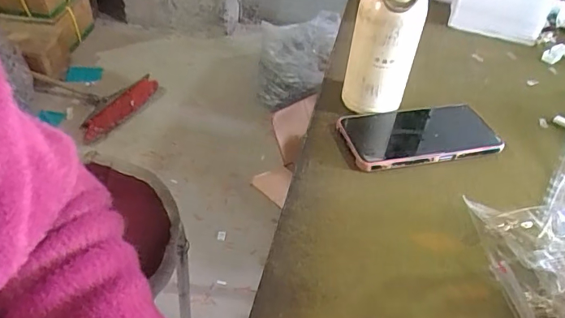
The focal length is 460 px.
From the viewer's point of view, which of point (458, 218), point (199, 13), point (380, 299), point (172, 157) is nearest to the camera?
point (380, 299)

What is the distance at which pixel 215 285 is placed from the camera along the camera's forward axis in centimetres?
115.1

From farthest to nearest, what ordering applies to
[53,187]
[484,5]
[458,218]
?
[484,5] → [458,218] → [53,187]

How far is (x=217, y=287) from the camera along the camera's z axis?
3.764 feet

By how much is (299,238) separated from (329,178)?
82 millimetres

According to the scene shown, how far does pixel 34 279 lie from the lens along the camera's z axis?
26.5 cm

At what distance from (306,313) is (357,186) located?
14.5 centimetres

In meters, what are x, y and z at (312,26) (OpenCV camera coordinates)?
(0.105, -0.469, 1.618)

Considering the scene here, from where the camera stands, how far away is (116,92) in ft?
5.282

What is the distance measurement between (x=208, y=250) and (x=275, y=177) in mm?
278

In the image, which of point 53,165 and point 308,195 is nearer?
point 53,165

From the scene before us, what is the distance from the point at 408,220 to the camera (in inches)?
16.27

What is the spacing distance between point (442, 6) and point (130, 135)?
3.384 feet

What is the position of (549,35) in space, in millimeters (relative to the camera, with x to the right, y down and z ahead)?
(401, -185, 686)

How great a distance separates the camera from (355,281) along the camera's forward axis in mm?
365

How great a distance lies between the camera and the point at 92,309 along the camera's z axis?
24.9cm

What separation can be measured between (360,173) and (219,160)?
3.619 ft

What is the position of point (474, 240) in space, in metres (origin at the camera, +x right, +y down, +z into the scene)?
(0.168, 0.072, 0.402)

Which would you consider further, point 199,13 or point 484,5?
point 199,13

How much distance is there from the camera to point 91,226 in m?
0.297

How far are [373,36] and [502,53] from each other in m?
0.302

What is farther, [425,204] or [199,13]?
[199,13]

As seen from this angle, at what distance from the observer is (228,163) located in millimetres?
1494
